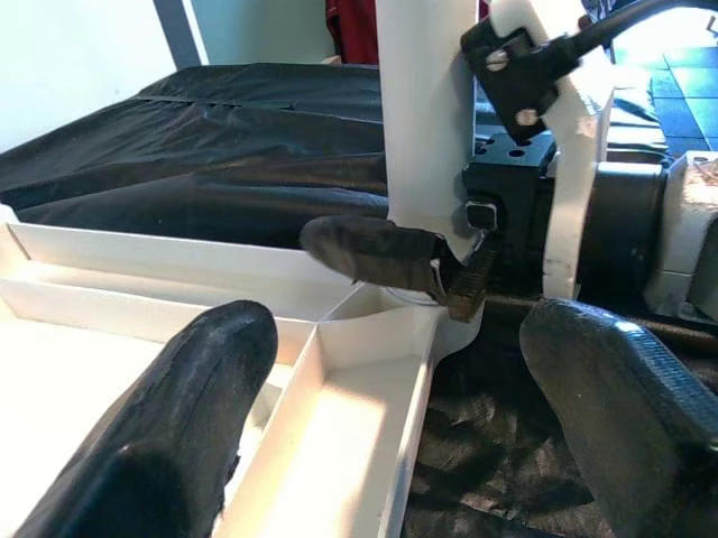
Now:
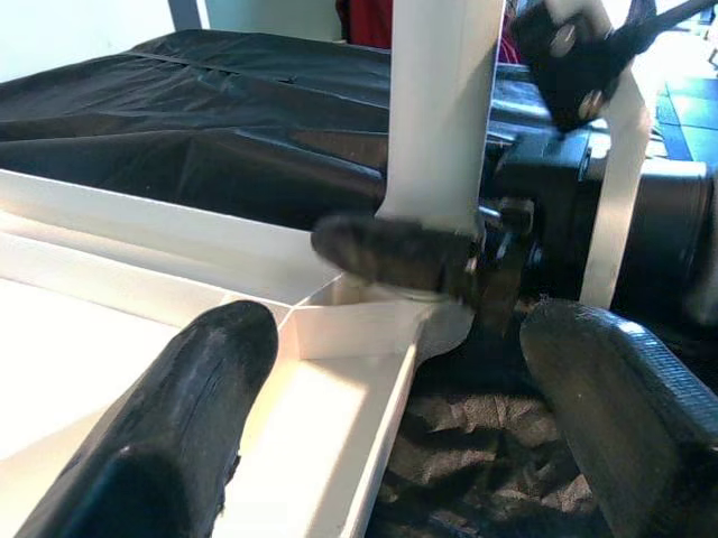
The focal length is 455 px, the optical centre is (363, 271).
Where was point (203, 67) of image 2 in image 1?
[208, 103]
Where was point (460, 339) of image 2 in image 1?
[472, 336]
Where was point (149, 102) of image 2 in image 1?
[161, 144]
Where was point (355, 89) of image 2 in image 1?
[352, 108]
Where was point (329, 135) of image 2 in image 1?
[333, 156]
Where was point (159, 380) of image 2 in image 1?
on the gripper
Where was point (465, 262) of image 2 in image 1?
moved
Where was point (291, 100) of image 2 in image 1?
[293, 126]
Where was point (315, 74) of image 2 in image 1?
[314, 98]
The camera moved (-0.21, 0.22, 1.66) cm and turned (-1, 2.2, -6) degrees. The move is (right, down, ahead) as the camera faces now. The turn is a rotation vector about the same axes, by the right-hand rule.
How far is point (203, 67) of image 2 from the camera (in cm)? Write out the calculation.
Match in image 1: (208, 103)
Lens distortion: small
Without the rotation = (208, 103) rotated by (1, -2.2, 6) degrees = (206, 75)
Disparity in y = 75 - 67 = 8 px, too small to triangulate
Depth ~ 48.9 cm
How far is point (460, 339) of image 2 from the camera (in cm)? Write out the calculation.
Match in image 1: (472, 336)
Lens distortion: small
Without the rotation = (472, 336) rotated by (1, -2.2, 6) degrees = (447, 337)
Disparity in x = 447 - 460 = -13 px
Pixels from centre = 447 - 363 = 84 px
Depth = (focal length * move right - pixels from centre * move ahead) / disparity = (455 * (-0.21) - 84 * 1.66) / (-13) = (-95.55 - 139.44) / (-13) = -234.99 / (-13) = 18.1 cm
